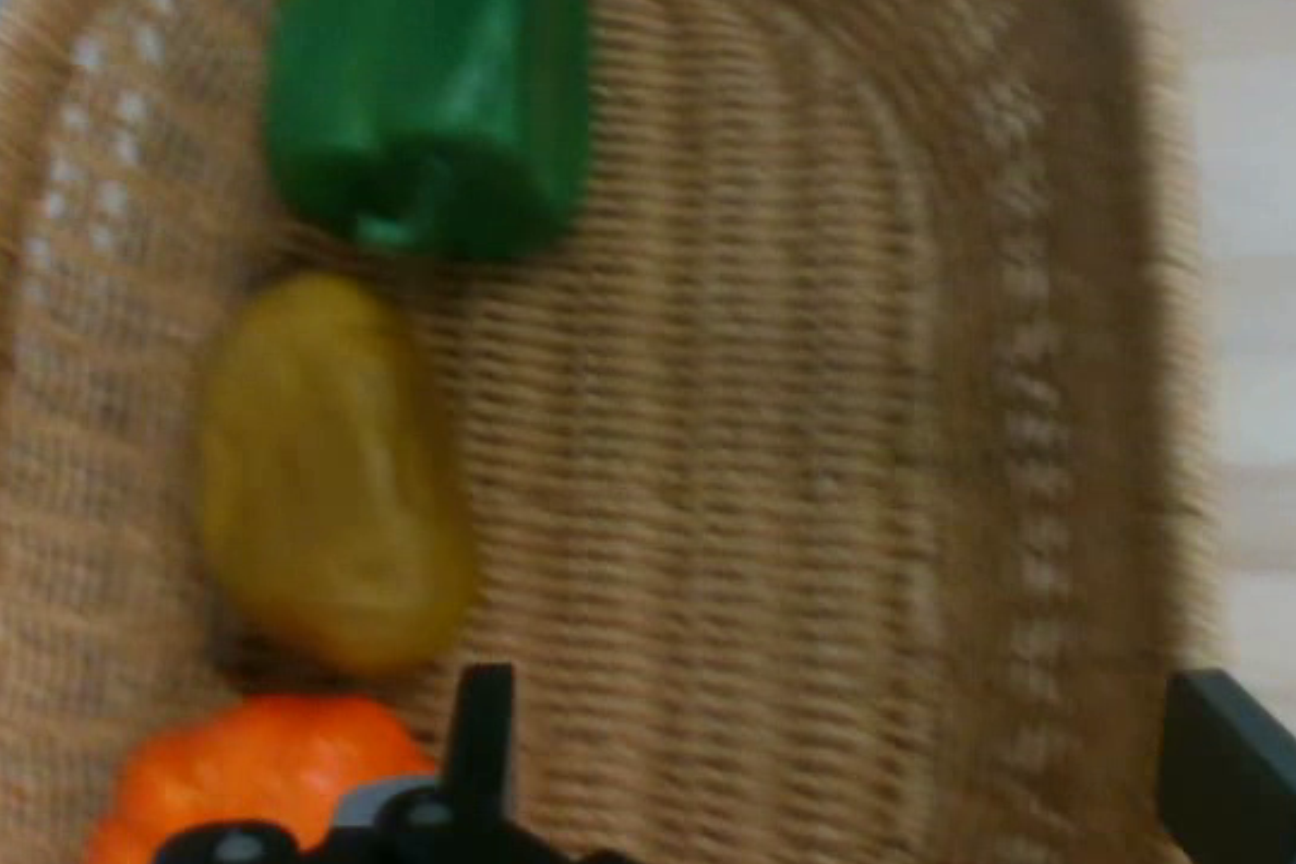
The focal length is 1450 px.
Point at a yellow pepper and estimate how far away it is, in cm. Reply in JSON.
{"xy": [330, 474], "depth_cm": 31.5}
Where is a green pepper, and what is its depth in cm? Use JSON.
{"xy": [435, 78], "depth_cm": 31.4}
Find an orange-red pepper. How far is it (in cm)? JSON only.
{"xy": [241, 800], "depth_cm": 30.9}
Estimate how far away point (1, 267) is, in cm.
34.0
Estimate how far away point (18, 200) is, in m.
0.345
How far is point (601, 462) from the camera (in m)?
0.355
